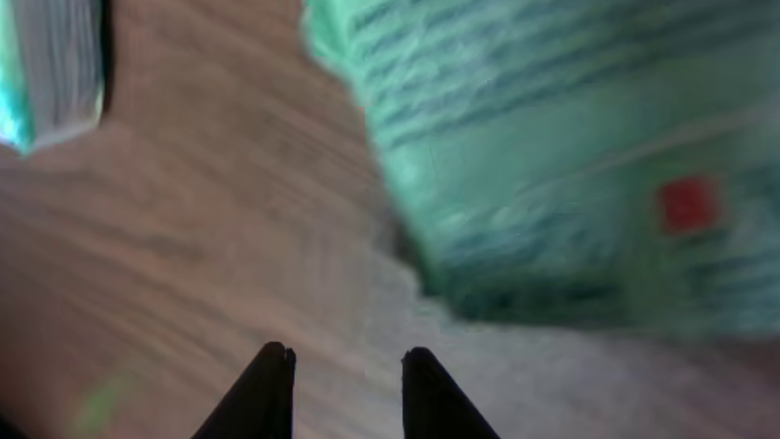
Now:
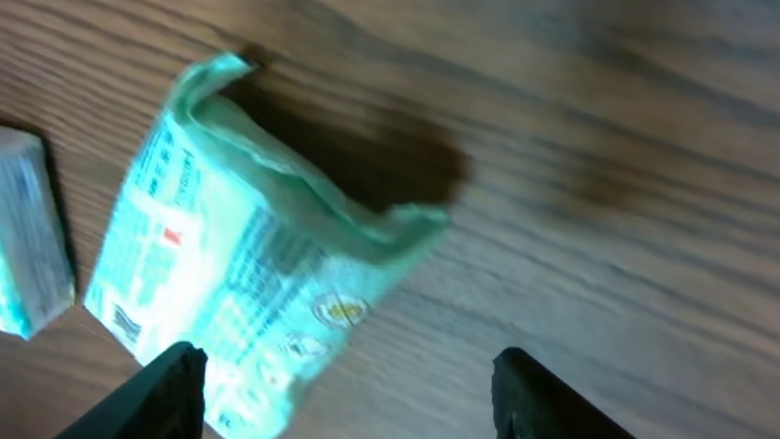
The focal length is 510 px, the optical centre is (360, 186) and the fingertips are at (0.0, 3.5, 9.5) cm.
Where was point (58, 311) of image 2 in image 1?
[76, 131]
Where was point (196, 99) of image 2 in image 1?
out of view
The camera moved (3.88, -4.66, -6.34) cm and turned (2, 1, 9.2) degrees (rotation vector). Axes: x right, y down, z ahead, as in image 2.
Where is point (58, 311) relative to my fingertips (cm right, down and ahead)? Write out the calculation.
Match in image 1: (76, 131)
Lens distortion: small
Corrected for the turn = (76, 131) rotated by (-2, -1, -9.2) degrees = (61, 196)
Shift in y = 196 - 311 = -115 px
Pixels from centre = 196 - 186 = 10 px
Depth = (focal length * move down - pixels from centre * move ahead) / shift = (510 * (-4.66) - 10 * (-6.34)) / (-115) = (-2376.6 - (-63.4)) / (-115) = -2313.2 / (-115) = 20.1 cm
Right of the camera = (x - centre x) * depth / focal length = (58 - 360) * 20.1 / 510 = -11.9 cm
Down from the camera = (y - centre y) * depth / focal length = (311 - 186) * 20.1 / 510 = 4.9 cm
From the fingertips = (right, down, depth) - fingertips = (-11.9, 4.9, 20.1) - (0.0, 3.5, 9.5) = (-11.9, 1.4, 10.6) cm
Between the fingers? no
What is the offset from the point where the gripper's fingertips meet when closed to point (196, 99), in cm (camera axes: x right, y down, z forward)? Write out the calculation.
Match in image 1: out of view, so can't triangulate
Depth by eye ~ 11.3 cm
Right of the camera = (x - centre x) * depth / focal length = (196 - 360) * 11.3 / 510 = -3.6 cm
Down from the camera = (y - centre y) * depth / focal length = (99 - 186) * 11.3 / 510 = -1.9 cm
From the fingertips = (right, down, depth) - fingertips = (-3.6, -1.9, 11.3) - (0.0, 3.5, 9.5) = (-3.6, -5.4, 1.8) cm
Between the fingers? no
